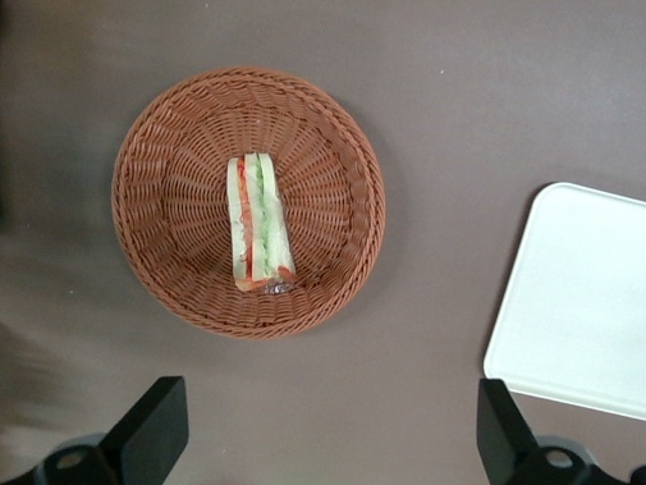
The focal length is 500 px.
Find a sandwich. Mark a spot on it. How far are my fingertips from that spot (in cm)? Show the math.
Where the fingertips would meet: at (336, 384), depth ≈ 16.3 cm
Sandwich: at (259, 225), depth ≈ 49.3 cm
Forward = object depth - fingertip depth = 49.3 - 16.3 = 33.0 cm
Right of the fingertips ≈ -10.1 cm
Down from the fingertips ≈ -5.2 cm
Total distance = sqrt(forward^2 + right^2 + down^2) = sqrt(33.0^2 + (-10.1)^2 + (-5.2)^2) = 34.9 cm
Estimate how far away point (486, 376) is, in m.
0.620
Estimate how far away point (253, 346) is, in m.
0.615
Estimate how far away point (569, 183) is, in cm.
56.7
